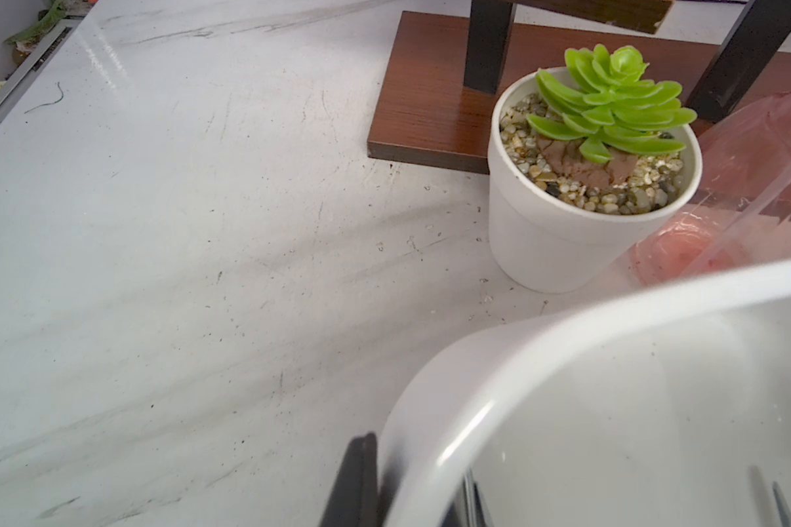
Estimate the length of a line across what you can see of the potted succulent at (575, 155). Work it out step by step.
Real size ~ 9.0 cm
Opposite edges: (518, 80), (639, 240)
Size in pixels = sqrt((639 - 518)**2 + (240 - 80)**2) = 201 px
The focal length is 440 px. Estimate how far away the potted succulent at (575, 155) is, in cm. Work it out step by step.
Depth = focal length * real size / size in pixels = 440 * 9.0 / 201 = 19.7 cm
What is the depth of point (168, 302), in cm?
25.5
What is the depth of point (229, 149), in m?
0.32
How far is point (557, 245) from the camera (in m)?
0.21
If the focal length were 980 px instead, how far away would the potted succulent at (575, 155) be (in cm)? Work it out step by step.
Depth = focal length * real size / size in pixels = 980 * 9.0 / 201 = 43.9 cm
